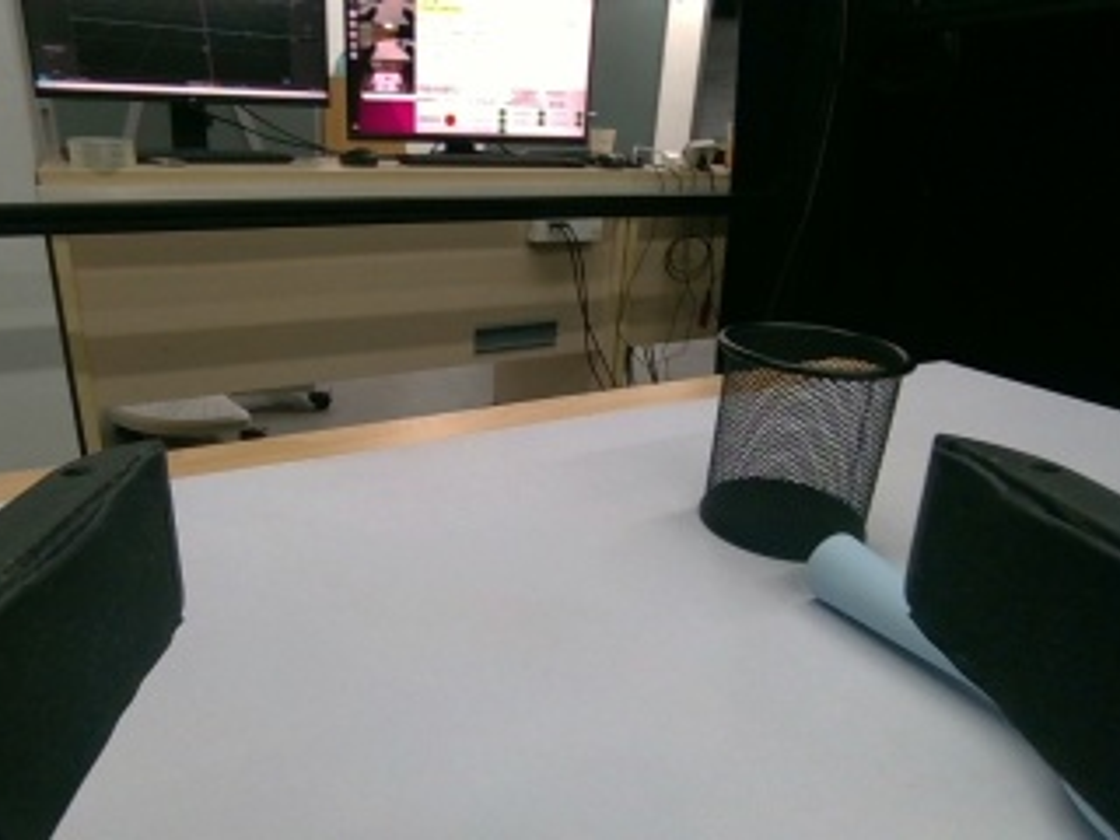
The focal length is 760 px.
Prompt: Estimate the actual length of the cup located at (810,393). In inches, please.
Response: 4.9 inches or so.

